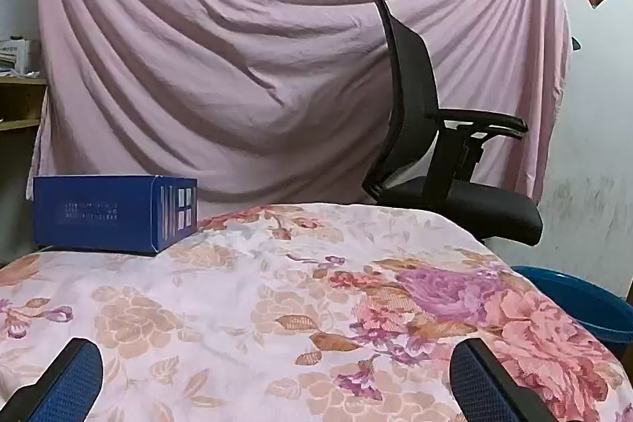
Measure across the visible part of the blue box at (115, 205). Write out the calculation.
Real span ≈ 7.4 cm
Edges: (115, 175), (115, 252)
Span in the image = 252 − 175 = 77 px
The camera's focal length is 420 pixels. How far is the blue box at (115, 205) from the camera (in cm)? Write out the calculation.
Distance = focal length × real span ÷ span in the image = 420 × 7.4 ÷ 77 = 40.4 cm
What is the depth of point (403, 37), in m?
0.982
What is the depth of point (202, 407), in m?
0.214
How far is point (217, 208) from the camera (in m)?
1.326
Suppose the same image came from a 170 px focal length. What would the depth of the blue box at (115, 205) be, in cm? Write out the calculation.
Distance = focal length × real span ÷ span in the image = 170 × 7.4 ÷ 77 = 16.3 cm
